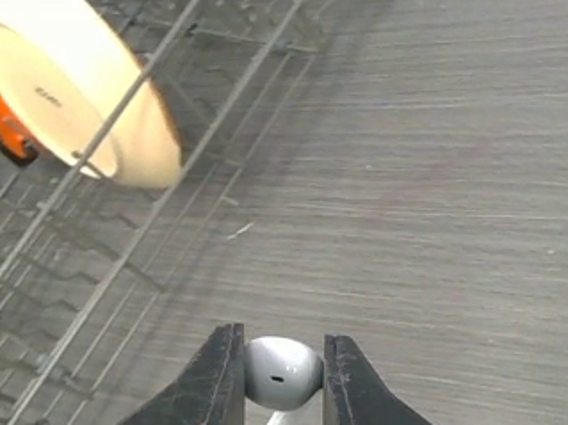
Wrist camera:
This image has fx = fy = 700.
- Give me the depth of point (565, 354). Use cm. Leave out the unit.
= 41.2
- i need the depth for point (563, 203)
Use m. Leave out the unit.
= 0.458
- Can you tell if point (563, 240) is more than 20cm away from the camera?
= yes
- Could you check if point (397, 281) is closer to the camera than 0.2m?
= no
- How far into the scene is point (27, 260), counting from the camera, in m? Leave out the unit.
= 0.597
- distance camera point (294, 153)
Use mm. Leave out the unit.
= 568
